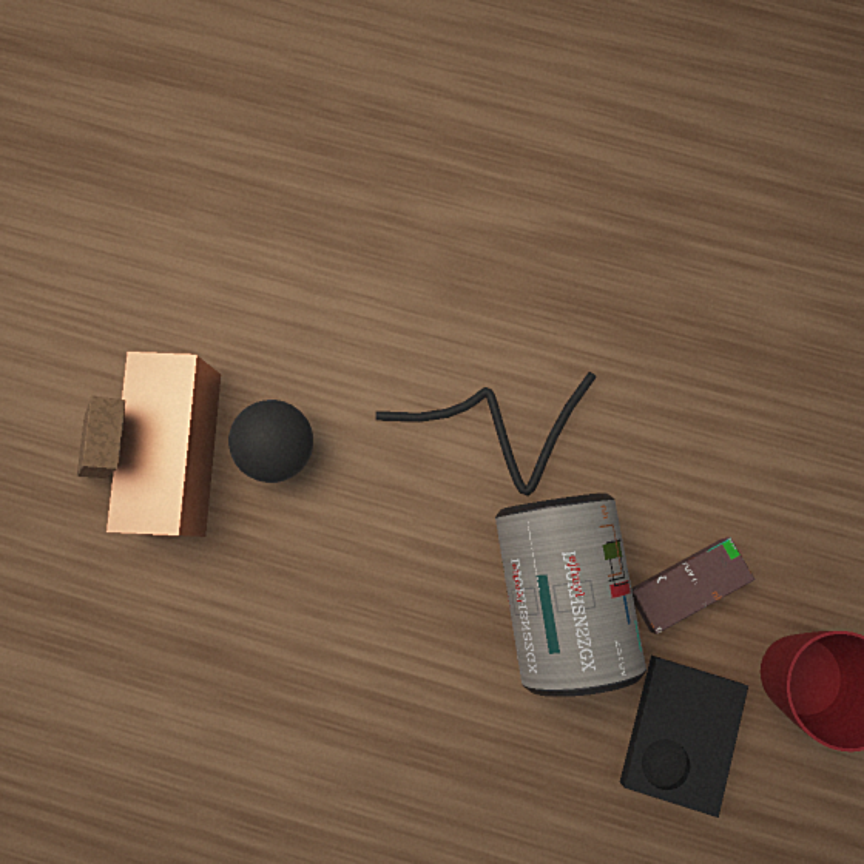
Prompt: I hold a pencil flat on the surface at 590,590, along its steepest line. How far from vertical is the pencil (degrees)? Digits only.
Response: 80

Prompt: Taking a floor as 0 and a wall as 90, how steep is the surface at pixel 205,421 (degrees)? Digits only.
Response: 90

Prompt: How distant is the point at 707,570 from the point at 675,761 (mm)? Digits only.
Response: 122

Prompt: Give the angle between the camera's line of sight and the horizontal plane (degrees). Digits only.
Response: 81

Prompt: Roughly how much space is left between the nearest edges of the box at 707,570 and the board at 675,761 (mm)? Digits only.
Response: 15

